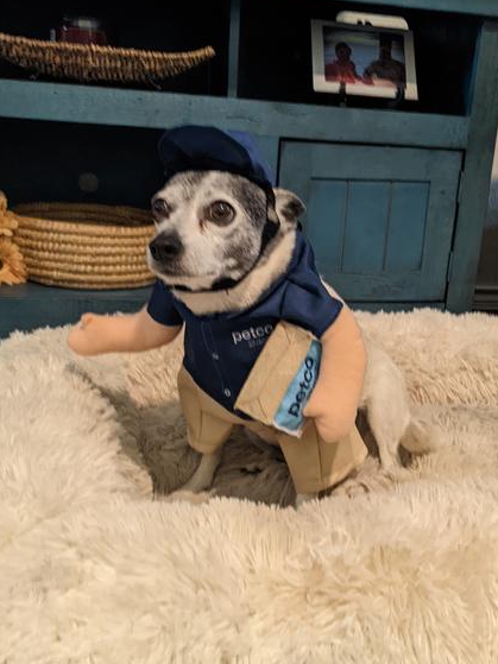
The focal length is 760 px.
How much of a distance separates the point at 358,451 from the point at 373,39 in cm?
89

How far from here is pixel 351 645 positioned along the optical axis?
0.53 metres

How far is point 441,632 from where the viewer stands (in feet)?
1.80

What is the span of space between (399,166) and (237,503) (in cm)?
85

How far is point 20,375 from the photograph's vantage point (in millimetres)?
941

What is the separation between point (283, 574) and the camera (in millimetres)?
585

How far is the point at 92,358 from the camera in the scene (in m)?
1.09

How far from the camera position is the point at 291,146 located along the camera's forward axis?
1.29 metres

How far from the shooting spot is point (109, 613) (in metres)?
0.55

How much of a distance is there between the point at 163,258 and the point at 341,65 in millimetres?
830

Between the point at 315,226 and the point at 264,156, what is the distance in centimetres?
16

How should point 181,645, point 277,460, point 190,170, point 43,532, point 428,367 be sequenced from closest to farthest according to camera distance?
point 181,645, point 43,532, point 190,170, point 277,460, point 428,367

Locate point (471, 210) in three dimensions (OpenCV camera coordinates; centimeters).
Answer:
(42, -23, 139)

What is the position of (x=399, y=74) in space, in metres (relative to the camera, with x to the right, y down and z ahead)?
(0.29, -0.50, 1.42)

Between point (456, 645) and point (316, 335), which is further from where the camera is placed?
point (316, 335)

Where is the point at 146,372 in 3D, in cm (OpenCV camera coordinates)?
(-15, 6, 116)

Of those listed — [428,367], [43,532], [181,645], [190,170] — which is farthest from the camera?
[428,367]

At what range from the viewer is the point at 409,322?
49.7 inches

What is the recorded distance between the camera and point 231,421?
2.94 ft

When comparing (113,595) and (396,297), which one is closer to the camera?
(113,595)

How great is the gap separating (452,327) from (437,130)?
361 millimetres

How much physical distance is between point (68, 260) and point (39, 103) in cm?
27

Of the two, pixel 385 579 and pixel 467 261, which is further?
pixel 467 261
